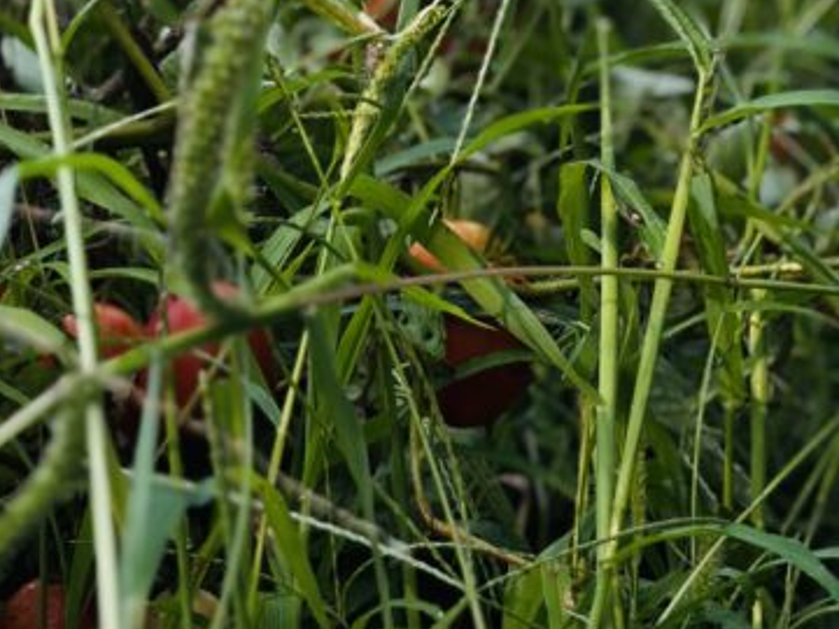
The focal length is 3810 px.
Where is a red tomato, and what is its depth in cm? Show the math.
Position in the image: (476, 345)
Edge pixels: (450, 217), (490, 422)
Size in pixels = √((490 - 450)² + (422 - 217)²) = 209 px
True size ≈ 7.2 cm
Distance = focal length × true size / size in pixels = 3810 × 7.2 / 209 = 131.3 cm
